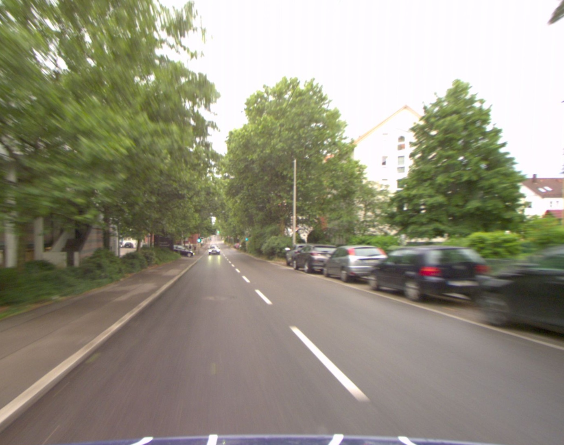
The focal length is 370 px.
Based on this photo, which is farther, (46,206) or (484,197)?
(484,197)

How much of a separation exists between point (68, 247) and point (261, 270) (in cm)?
1623

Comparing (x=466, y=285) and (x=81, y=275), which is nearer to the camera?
(x=466, y=285)

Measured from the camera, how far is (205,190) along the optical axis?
16.6 metres

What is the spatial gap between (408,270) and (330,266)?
6782 mm

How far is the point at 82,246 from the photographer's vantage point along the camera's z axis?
2455cm

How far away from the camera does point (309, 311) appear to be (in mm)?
9325

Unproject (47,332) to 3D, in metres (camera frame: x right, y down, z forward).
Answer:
(-4.38, 2.03, 6.10)

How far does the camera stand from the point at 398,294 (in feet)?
42.0

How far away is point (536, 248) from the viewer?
16032 millimetres

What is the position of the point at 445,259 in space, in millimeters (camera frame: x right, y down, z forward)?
(4471, 1098, 11483)

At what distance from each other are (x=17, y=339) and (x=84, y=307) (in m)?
3.33

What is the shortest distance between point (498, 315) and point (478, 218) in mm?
24735

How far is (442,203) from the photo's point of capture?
2840 centimetres

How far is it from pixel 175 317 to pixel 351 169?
2964 centimetres

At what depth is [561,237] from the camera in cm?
1504

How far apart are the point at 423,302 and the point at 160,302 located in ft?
23.2

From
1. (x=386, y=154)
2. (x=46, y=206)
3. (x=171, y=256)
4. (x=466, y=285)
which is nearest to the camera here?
(x=46, y=206)

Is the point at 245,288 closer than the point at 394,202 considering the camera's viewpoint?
Yes

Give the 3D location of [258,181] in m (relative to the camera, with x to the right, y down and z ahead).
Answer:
(-3.02, -4.50, 42.45)

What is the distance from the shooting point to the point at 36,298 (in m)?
8.61

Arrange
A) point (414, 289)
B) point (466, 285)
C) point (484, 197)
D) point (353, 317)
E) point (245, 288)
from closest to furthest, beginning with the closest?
point (353, 317) → point (466, 285) → point (414, 289) → point (245, 288) → point (484, 197)

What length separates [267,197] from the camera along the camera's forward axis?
131ft
